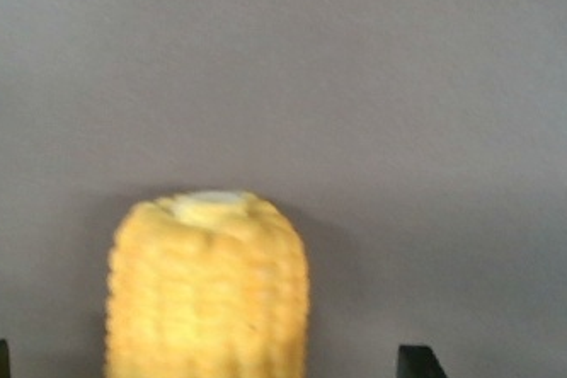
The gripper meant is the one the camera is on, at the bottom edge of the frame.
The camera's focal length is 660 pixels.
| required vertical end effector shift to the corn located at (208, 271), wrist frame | 0.027m up. |
